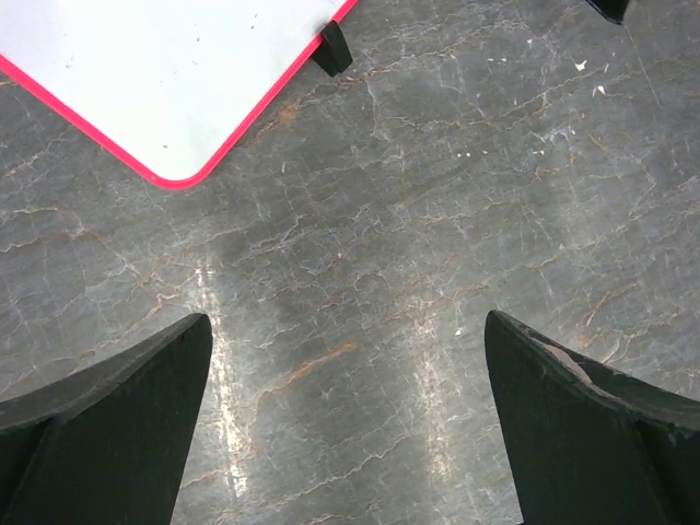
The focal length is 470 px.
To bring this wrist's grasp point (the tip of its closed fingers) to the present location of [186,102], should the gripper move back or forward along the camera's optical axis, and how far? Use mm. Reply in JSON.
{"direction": "forward", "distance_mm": 125}

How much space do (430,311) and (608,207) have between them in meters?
0.169

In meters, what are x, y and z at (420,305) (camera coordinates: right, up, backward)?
(0.052, -0.032, -0.348)

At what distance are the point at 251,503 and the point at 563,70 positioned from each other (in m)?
0.397

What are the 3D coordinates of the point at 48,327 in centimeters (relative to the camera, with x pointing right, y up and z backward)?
(-19.5, -4.2, -30.4)

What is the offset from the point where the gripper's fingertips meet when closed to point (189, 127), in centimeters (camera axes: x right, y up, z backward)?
(-9.3, 9.9, -12.9)

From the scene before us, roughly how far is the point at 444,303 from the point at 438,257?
0.035 metres

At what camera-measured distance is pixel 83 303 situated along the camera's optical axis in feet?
1.008

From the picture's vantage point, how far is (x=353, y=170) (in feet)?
1.103

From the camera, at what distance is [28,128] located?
0.298 metres

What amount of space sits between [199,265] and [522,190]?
243mm

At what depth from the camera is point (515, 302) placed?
361mm

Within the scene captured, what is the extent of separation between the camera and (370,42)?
33.5 centimetres

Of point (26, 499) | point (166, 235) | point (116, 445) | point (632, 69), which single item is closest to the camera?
point (26, 499)

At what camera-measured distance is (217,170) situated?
32.0 centimetres

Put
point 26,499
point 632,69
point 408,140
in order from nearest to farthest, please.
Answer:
point 26,499, point 408,140, point 632,69

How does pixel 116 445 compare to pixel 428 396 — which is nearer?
pixel 116 445

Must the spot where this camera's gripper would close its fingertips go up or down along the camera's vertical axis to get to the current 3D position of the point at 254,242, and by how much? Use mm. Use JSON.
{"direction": "up", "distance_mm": 33}

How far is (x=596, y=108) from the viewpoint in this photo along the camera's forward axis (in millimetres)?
369

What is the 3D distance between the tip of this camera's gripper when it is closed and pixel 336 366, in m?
0.197

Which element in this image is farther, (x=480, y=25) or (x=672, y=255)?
(x=672, y=255)

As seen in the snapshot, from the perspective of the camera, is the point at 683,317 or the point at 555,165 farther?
the point at 683,317

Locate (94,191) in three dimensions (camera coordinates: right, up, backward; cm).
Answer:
(-16.6, 4.6, -30.6)

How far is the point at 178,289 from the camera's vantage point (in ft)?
1.042

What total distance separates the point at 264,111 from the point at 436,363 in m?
0.219

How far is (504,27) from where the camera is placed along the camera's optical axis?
1.158 ft

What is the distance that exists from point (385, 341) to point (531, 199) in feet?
0.510
